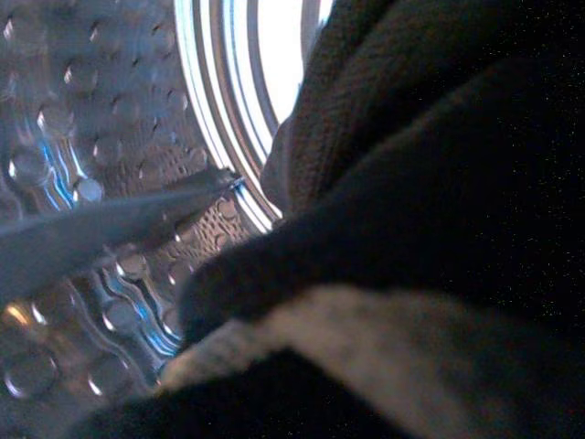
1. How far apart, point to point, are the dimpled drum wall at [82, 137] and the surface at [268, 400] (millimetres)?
Close to 307 millimetres.
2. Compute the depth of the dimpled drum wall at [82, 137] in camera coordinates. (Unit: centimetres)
30.0 centimetres from the camera.
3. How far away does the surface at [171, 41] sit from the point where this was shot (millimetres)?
It's 377 millimetres away.
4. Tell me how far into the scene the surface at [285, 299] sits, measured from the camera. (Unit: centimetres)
I'd estimate 6.8 centimetres.
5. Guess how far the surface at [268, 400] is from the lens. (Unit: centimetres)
Estimated at 6.1 centimetres.
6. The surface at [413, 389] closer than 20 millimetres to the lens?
no
